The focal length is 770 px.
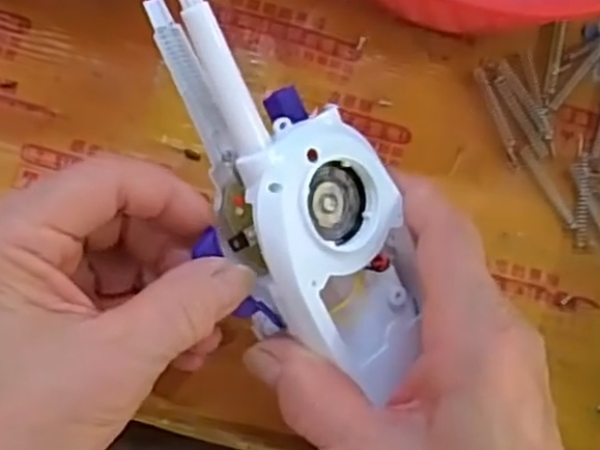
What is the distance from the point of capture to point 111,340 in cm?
21.4

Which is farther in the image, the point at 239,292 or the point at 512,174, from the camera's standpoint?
the point at 512,174

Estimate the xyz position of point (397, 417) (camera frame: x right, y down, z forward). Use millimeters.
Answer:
(30, 60, 243)

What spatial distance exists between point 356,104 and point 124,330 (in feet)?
0.542

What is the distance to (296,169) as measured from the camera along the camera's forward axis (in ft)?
0.802

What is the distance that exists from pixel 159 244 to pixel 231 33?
0.398ft

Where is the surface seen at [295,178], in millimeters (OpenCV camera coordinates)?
(-2, -15, 244)

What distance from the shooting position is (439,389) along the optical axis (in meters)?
0.236

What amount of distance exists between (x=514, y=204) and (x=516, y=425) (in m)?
0.130

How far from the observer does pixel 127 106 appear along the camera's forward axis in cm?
32.3

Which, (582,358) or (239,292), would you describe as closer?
(239,292)

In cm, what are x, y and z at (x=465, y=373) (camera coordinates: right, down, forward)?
(4.9, 4.4, 23.3)

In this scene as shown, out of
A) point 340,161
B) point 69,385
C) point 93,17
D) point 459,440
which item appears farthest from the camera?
point 93,17

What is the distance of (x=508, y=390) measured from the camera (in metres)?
0.231

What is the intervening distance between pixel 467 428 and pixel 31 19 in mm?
244

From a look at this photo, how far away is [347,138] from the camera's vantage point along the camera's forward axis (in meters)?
0.262

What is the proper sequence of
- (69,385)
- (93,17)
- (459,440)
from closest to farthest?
(69,385) → (459,440) → (93,17)

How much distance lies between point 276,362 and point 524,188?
0.146 metres

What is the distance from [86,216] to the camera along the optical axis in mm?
227

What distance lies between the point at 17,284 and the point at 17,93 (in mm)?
137

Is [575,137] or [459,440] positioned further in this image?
[575,137]

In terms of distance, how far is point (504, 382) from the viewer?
0.757ft

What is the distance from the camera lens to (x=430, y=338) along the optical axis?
0.243m
